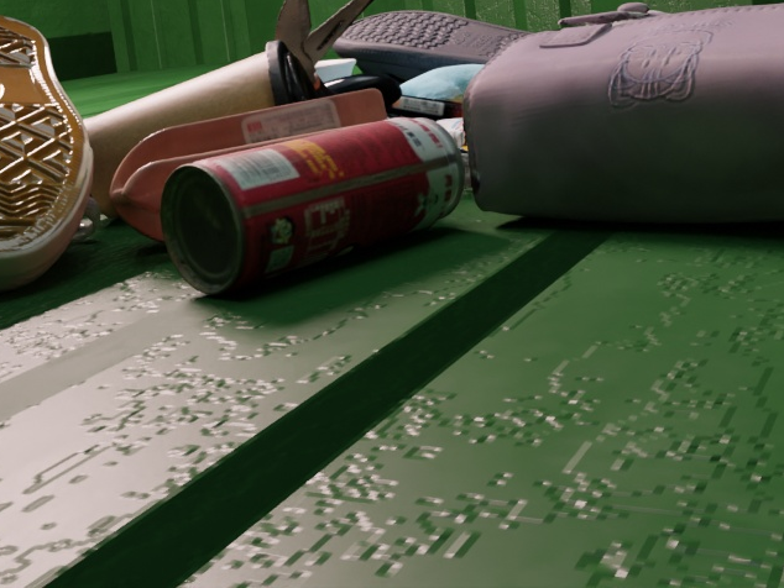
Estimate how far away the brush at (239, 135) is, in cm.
56.4
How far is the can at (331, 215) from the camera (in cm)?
48.8
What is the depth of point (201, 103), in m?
0.614
